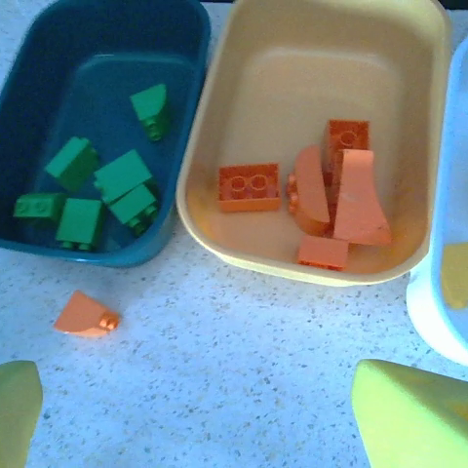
Should I tell a person facing the camera to turn to their left from the orange lego near (x=248, y=187) to find the red-orange lego near (x=321, y=253)?
yes
If x-coordinates increased from the right edge toward the left edge, would the red-orange lego near (x=321, y=253) have a higher x-coordinate than the orange lego near (x=248, y=187)?
no
